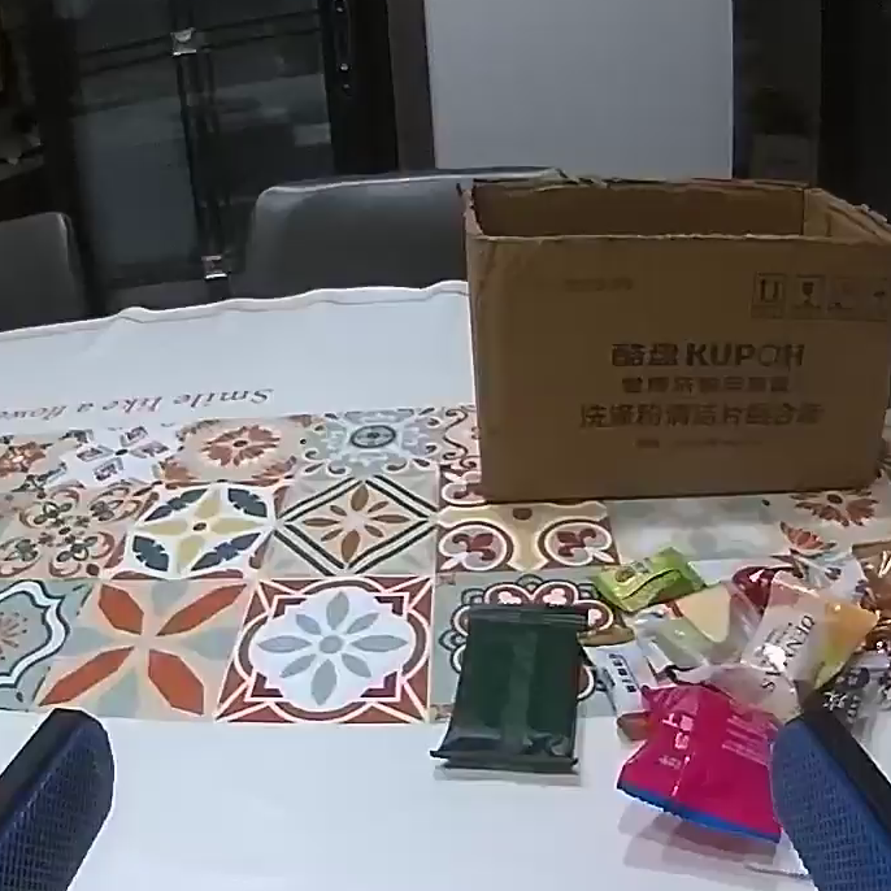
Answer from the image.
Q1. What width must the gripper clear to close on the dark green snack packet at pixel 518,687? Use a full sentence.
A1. The physical width of the dark green snack packet at pixel 518,687 comes out to 46 mm.

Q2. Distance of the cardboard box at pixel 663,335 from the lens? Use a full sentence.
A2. The cardboard box at pixel 663,335 sits 374 mm from the camera.

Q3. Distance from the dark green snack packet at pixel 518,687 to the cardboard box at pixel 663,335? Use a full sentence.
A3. The actual distance between the cardboard box at pixel 663,335 and the dark green snack packet at pixel 518,687 is close to 185 mm.

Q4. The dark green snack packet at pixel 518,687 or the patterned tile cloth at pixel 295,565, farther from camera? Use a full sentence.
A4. Seen from the camera, of the dark green snack packet at pixel 518,687 and the patterned tile cloth at pixel 295,565 the further one is the patterned tile cloth.

